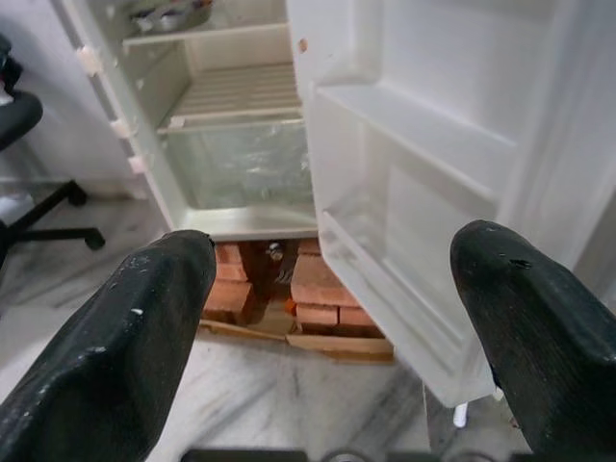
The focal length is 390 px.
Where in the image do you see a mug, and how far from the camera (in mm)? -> Not visible
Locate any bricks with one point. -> (318,289)
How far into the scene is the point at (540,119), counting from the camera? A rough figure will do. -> 237 mm
